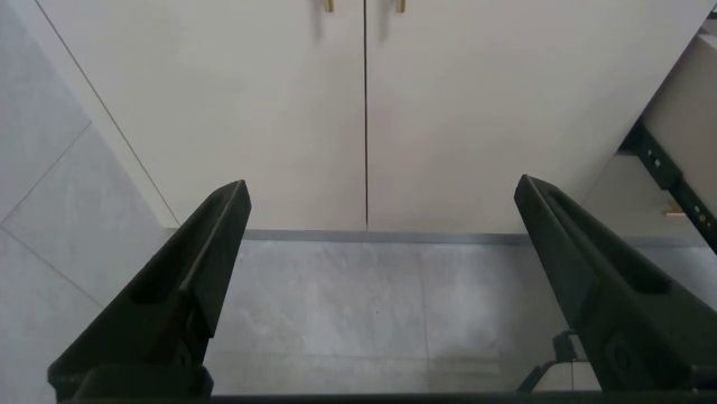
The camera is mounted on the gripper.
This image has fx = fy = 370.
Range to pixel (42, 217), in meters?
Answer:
About 0.485m from the camera.
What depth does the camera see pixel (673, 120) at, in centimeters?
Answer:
Maybe 48.3cm.
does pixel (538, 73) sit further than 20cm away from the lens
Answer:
yes
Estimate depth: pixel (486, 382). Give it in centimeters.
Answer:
About 64.8cm.
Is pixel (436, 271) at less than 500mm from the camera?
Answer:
no
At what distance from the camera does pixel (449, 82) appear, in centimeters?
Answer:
I'd say 50.0cm.
